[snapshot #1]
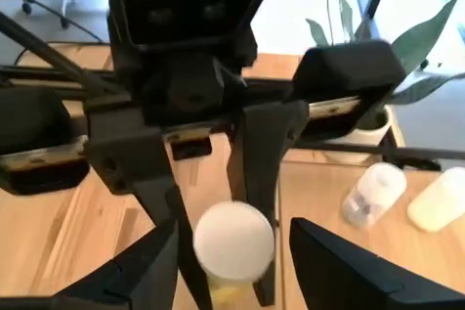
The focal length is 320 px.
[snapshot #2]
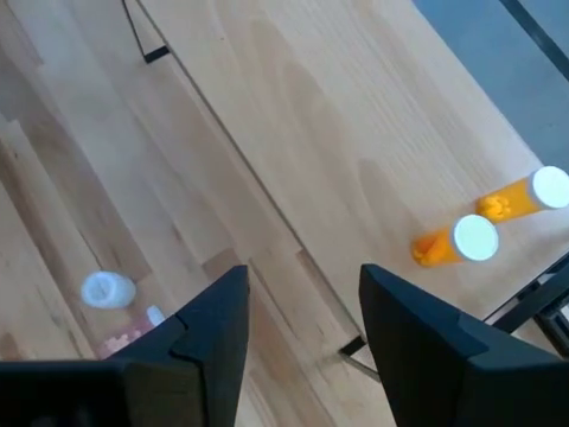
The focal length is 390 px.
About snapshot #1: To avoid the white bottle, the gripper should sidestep left.
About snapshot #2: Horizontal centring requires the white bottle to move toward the right.
